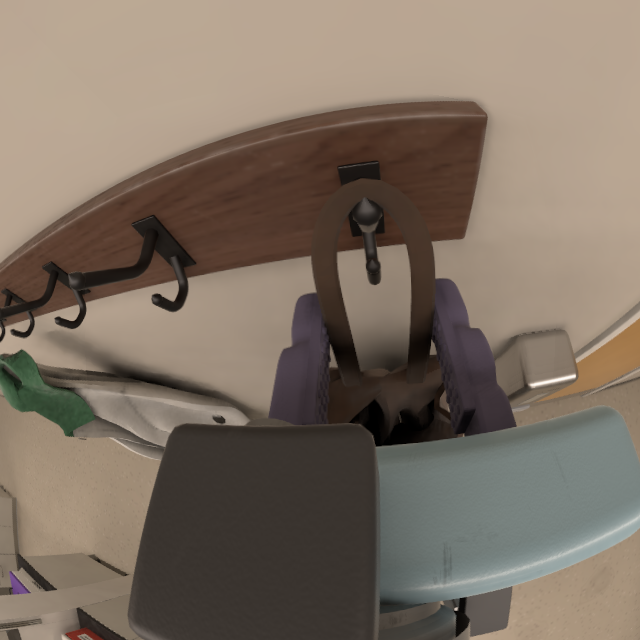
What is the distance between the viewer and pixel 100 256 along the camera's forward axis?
19.6cm

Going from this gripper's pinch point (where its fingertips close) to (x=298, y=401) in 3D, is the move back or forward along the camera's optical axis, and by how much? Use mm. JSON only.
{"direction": "back", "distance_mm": 39}

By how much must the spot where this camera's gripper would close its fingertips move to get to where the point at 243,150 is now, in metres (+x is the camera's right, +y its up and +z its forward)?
(-0.042, 0.080, 0.012)

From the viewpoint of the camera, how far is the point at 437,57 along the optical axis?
0.096 metres

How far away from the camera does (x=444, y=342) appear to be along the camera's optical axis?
0.282 ft

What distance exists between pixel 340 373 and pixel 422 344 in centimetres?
3.4

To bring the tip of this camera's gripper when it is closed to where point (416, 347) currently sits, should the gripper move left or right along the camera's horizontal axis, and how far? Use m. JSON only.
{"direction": "right", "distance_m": 0.031}

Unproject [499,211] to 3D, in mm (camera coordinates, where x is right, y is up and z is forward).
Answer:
(134, 81, 186)

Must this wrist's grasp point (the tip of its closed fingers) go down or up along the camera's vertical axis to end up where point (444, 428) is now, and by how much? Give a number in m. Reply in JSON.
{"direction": "down", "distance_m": 0.060}

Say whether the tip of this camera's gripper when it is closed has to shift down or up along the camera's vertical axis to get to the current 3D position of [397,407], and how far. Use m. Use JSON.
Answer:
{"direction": "down", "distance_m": 0.053}

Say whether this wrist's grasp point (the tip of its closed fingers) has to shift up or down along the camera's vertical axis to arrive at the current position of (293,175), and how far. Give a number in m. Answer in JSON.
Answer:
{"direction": "up", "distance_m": 0.072}

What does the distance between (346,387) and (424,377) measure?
0.107 feet

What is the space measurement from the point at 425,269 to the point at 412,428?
0.634 meters

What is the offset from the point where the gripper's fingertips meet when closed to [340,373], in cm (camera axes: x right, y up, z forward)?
(0.4, -2.7, -0.1)

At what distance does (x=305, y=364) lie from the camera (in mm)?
89

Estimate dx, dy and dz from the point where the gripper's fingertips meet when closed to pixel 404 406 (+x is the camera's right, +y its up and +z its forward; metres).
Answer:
(0.049, -0.059, 0.058)

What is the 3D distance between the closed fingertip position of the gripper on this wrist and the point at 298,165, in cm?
8.0

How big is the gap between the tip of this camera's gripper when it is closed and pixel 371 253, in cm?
7.7

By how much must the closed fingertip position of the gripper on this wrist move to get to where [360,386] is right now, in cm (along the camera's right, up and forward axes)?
(1.3, -3.3, 0.3)

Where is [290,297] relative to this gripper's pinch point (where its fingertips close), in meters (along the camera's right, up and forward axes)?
(-0.034, 0.017, 0.183)
